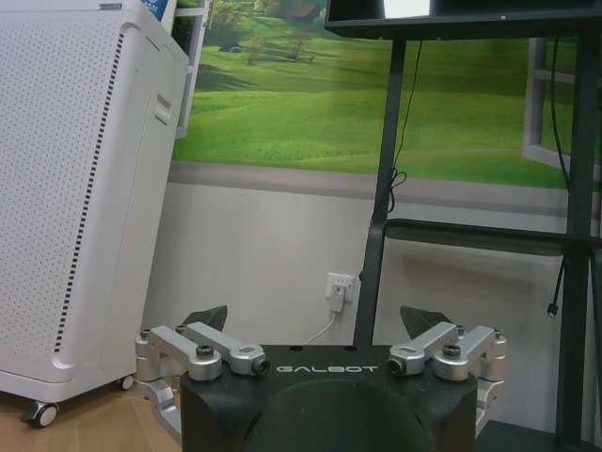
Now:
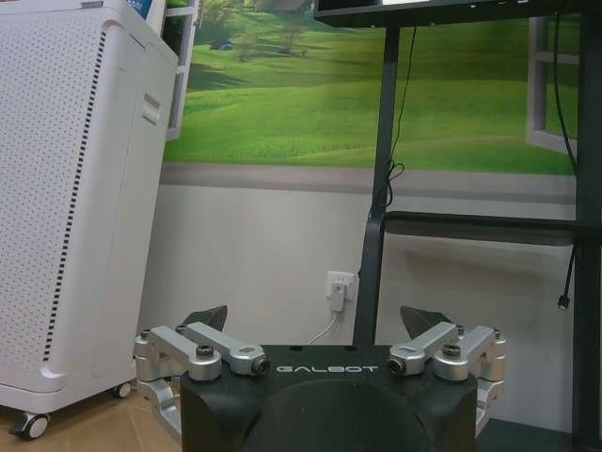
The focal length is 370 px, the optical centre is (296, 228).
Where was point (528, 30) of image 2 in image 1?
[527, 49]
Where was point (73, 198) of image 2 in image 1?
[88, 194]
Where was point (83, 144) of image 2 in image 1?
[98, 142]
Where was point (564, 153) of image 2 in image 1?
[558, 167]
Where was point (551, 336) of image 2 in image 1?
[539, 341]
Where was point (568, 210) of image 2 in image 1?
[560, 222]
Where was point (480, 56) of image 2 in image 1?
[481, 71]
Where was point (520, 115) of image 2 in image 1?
[517, 129]
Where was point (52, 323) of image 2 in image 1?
[63, 315]
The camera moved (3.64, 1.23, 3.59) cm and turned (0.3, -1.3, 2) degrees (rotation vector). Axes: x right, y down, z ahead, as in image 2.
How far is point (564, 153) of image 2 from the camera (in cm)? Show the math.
Match in image 1: (558, 167)
Lens distortion: small
Without the rotation = (558, 167) rotated by (-0.3, 1.3, -2) degrees = (568, 159)
Disparity in y = 159 - 153 = 6 px, too small to triangulate
Depth ≈ 105.7 cm
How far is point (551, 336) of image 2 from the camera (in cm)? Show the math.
Match in image 1: (539, 341)
Lens distortion: small
Without the rotation = (539, 341) rotated by (-0.3, 1.3, -2) degrees = (556, 336)
Disparity in x = 556 - 551 = 5 px, too small to triangulate
Depth ≈ 100.8 cm
